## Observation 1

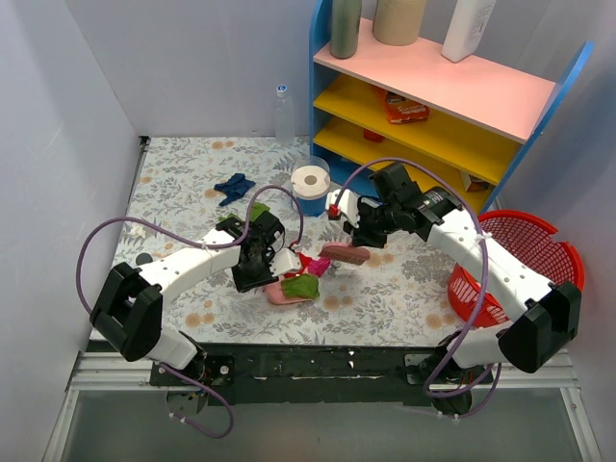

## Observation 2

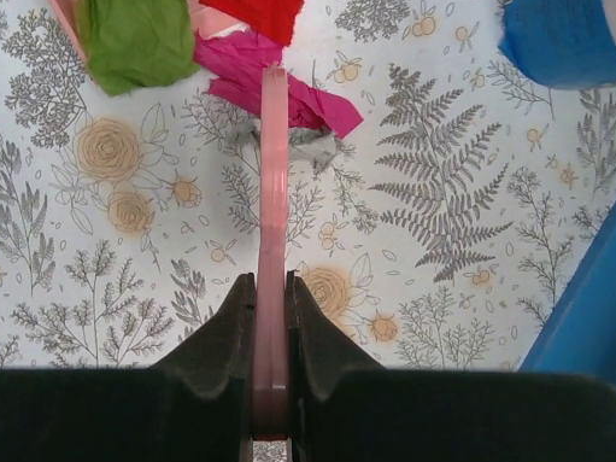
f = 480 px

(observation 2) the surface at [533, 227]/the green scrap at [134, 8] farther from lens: the surface at [533, 227]
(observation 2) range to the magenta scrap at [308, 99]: 30.5cm
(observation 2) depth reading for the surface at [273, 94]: 17.3cm
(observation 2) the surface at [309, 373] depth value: 7.4cm
